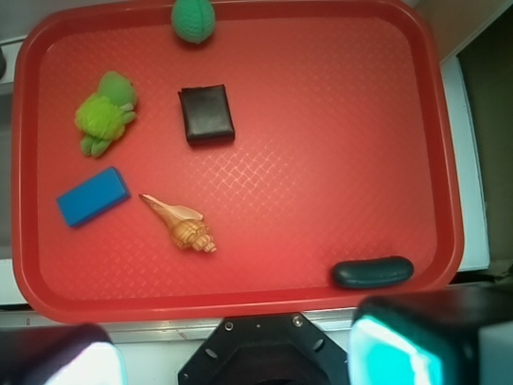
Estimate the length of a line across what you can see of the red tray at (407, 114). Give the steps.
True size ≈ 40.9 cm
Edges: (12, 166), (451, 147)
Apparent size = √((451 - 12)² + (166 - 147)²) = 439 px
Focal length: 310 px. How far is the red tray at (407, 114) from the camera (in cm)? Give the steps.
Distance = focal length × true size / apparent size = 310 × 40.9 / 439 = 28.9 cm
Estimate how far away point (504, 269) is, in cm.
28.7
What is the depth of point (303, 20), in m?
0.30
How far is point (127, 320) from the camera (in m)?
0.26
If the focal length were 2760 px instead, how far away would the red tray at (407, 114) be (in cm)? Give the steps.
Distance = focal length × true size / apparent size = 2760 × 40.9 / 439 = 257.1 cm
